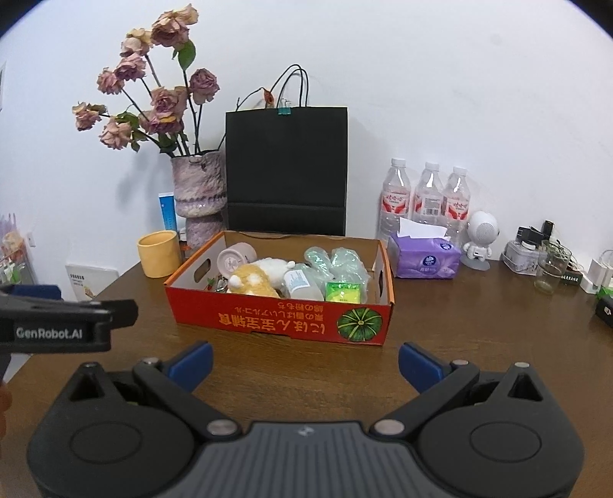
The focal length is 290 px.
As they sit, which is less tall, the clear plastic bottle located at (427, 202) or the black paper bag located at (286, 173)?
It's the clear plastic bottle.
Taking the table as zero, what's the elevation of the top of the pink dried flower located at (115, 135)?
It reaches 34.6 cm.
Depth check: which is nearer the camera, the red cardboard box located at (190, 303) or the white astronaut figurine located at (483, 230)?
The red cardboard box is the nearer one.
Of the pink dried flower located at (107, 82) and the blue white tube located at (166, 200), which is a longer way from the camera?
The blue white tube is further.
